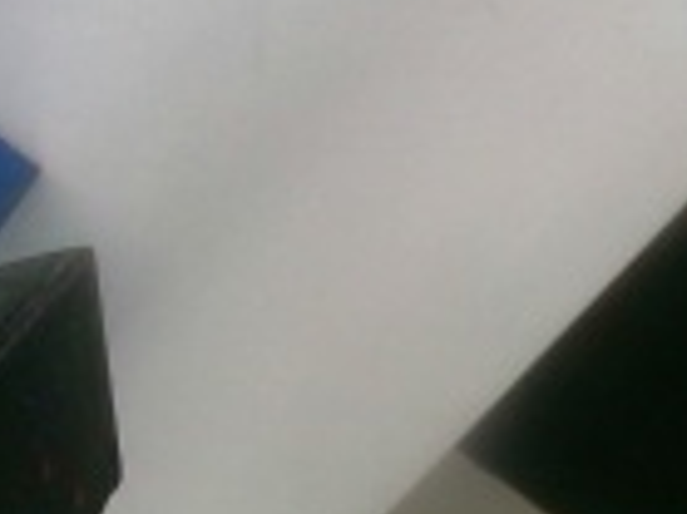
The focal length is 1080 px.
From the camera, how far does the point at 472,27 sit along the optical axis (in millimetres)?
268

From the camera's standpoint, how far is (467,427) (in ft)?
0.978

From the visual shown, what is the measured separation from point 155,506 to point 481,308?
10.6cm

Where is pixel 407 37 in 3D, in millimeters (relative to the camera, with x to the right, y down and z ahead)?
(17, -55, 269)

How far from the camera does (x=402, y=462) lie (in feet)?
0.981

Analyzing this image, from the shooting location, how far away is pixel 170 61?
27.3cm

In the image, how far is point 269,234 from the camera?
284mm

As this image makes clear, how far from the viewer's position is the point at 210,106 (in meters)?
0.276

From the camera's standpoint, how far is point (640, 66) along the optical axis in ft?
0.882

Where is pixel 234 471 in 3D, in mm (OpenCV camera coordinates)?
(-29, 59, 303)

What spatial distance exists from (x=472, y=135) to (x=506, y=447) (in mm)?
211

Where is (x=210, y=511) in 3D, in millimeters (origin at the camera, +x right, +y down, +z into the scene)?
(-36, 71, 306)

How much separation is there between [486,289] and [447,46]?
6.5 centimetres

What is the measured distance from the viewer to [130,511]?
0.307 m

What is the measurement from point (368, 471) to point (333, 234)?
0.068 metres

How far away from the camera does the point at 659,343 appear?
1.363 ft
